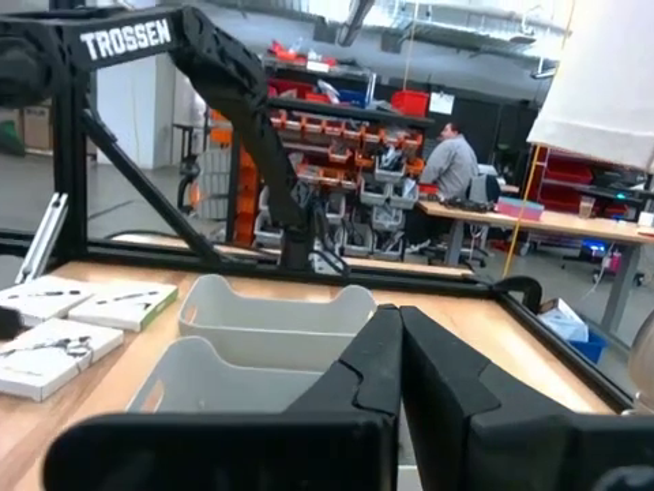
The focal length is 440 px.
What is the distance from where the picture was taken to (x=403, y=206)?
2.384 metres

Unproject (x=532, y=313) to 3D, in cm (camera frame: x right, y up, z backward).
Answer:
(33.9, -11.2, -70.6)

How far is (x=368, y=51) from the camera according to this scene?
4.649m

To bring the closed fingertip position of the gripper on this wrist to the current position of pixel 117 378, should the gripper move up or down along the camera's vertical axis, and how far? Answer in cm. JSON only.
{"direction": "down", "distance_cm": 10.8}

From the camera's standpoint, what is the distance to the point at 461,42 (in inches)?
180.88

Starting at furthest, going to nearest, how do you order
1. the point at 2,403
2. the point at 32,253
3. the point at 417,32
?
the point at 417,32, the point at 32,253, the point at 2,403

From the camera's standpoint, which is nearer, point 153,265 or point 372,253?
point 153,265

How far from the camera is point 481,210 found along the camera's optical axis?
2.520 m

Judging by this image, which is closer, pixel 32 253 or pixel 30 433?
pixel 30 433

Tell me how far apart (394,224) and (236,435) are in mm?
2459

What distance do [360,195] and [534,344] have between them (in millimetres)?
1835

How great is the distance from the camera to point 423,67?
4642mm

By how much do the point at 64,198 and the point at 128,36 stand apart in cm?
35.7

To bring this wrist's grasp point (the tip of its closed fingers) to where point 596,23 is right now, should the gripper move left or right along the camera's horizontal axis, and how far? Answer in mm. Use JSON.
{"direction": "right", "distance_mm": 138}

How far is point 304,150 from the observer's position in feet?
8.172

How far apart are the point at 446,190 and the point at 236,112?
2207 mm

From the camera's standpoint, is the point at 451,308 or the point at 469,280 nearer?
the point at 451,308

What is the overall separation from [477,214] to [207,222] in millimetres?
1732

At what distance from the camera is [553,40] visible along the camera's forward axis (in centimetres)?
454.2

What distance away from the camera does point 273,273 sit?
74.8 cm

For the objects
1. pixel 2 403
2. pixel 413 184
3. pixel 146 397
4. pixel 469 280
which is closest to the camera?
pixel 146 397

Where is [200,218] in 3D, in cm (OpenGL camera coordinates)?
(-85.0, 18.0, -304.4)

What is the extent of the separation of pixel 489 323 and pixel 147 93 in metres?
4.694

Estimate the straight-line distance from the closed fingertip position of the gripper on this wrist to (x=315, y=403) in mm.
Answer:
51

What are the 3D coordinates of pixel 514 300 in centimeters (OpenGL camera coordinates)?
(33.0, -9.7, -75.5)

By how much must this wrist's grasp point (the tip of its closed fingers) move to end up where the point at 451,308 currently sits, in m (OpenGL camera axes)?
(0.191, -0.086, -0.613)

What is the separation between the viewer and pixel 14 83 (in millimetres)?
342
